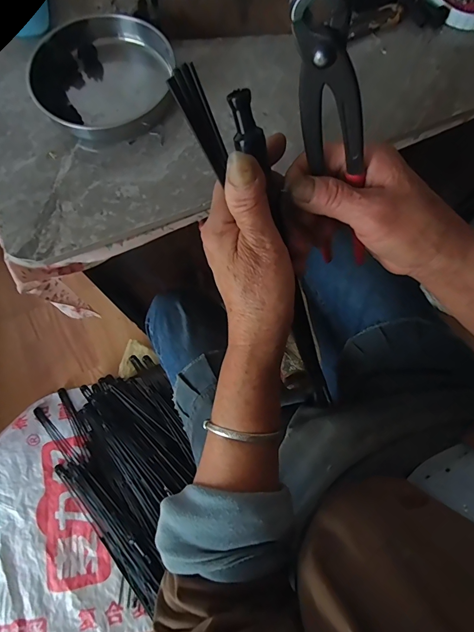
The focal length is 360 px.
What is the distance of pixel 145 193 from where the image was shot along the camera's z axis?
345mm

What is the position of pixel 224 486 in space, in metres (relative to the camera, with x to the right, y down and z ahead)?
(-0.008, 0.111, 0.231)

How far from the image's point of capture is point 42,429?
102.5 centimetres

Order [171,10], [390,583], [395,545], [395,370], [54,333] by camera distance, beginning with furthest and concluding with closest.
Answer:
[54,333] → [395,370] → [171,10] → [395,545] → [390,583]

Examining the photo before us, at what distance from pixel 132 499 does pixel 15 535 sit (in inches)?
14.42

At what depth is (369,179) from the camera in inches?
9.11

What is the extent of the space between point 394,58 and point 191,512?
0.49 meters

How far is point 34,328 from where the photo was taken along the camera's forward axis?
3.572ft

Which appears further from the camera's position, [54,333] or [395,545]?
[54,333]

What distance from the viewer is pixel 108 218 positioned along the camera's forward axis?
0.34 metres

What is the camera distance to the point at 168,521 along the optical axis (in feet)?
0.79

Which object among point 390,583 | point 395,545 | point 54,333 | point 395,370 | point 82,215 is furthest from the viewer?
point 54,333

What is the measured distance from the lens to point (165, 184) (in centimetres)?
34.9

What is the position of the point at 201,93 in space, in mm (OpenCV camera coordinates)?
(-19, -117, 190)

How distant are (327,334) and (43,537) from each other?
0.94m

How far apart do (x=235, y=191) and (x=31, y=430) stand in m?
1.08

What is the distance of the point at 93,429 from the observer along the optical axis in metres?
0.96

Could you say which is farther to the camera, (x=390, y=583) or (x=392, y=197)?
(x=392, y=197)

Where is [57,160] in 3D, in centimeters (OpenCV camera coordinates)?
(-17.7, -15.4, 35.5)

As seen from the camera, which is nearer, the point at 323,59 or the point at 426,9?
the point at 323,59

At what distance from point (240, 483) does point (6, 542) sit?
1.07m

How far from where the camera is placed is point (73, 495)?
972mm

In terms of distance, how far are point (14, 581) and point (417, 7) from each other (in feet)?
4.61
